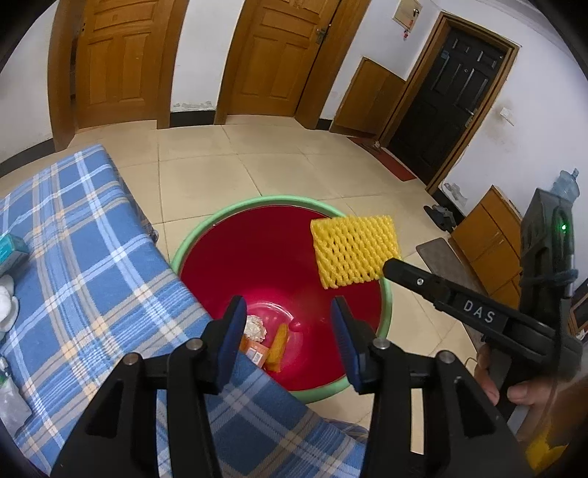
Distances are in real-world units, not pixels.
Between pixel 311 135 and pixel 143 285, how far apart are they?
6.637 ft

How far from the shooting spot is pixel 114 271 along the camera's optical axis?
144 millimetres

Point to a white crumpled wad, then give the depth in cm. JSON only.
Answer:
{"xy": [255, 327], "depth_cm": 37.4}

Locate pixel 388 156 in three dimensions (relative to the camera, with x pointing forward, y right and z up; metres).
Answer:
(2.248, 1.090, 0.982)

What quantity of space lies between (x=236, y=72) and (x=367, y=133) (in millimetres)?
1678

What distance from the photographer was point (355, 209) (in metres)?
1.319

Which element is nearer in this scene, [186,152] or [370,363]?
[370,363]

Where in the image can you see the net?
(355,252)

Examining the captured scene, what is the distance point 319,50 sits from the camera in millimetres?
1510

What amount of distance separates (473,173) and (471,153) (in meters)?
0.195

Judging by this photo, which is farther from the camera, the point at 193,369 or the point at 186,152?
the point at 186,152

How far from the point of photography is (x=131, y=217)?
182 mm

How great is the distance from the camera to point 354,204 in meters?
1.348

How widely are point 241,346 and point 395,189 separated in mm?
1798

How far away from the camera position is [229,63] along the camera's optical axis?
1162mm

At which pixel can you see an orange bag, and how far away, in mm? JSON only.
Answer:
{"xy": [277, 345], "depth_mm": 352}

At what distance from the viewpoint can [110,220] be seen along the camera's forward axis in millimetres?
171

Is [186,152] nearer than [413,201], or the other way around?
[186,152]

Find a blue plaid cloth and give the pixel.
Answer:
(92, 257)

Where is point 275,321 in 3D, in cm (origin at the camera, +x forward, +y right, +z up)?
(43.8, -3.3, -15.8)

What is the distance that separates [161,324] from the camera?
0.136 meters
